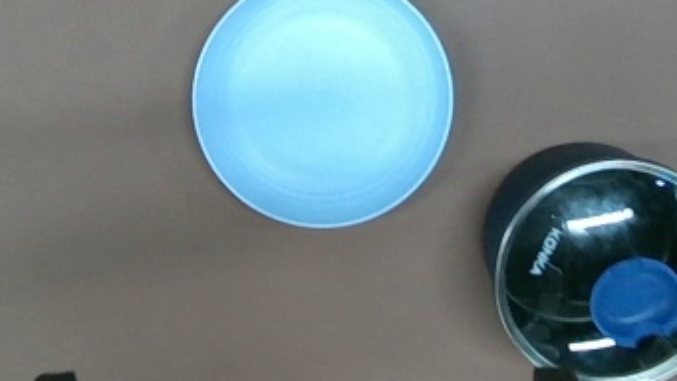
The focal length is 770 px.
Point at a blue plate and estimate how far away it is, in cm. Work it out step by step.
Location: (324, 92)
Endpoints: (193, 99), (451, 99)
Size in the image = 451 − 193 = 258 px
Physical size ≈ 20.0 cm
Distance from the camera = focal length × physical size / size in the image = 770 × 20.0 / 258 = 59.7 cm
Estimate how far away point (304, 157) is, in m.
0.616
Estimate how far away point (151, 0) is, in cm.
60.2
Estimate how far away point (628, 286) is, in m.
0.523
